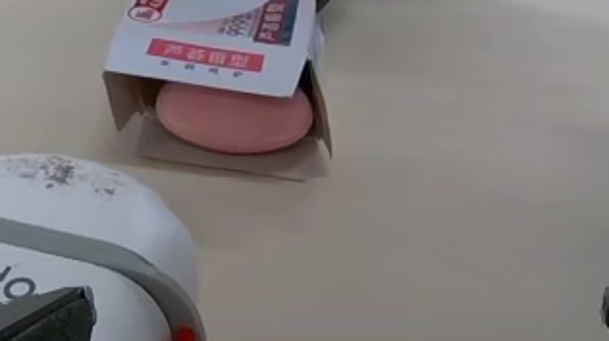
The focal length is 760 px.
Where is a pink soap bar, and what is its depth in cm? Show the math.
Location: (214, 118)
Edge pixels: (158, 115), (309, 125)
Apparent size = √((309 - 158)² + (125 - 115)²) = 151 px
True size ≈ 4.7 cm
Depth = focal length · true size / apparent size = 760 · 4.7 / 151 = 23.7 cm
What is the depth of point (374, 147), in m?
0.25
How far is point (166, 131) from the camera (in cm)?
24.4
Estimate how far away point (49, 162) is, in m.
0.17
